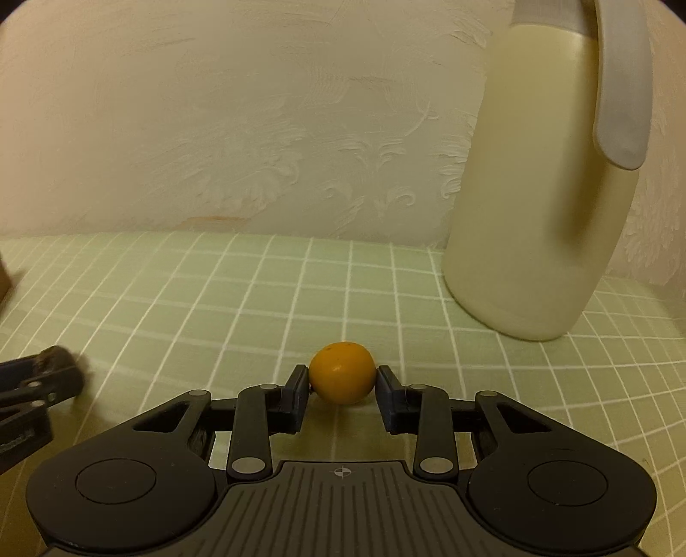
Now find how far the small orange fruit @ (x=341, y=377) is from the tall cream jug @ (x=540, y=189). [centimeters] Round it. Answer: Approximately 14 centimeters
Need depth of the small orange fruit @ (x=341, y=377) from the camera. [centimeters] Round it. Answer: Approximately 13 centimeters
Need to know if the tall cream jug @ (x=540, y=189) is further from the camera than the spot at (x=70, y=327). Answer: Nope
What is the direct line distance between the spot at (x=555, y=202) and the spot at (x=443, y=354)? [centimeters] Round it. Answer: Approximately 11 centimeters
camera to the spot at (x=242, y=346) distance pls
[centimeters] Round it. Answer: Approximately 19 centimeters
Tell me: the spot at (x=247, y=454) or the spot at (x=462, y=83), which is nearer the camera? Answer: The spot at (x=247, y=454)
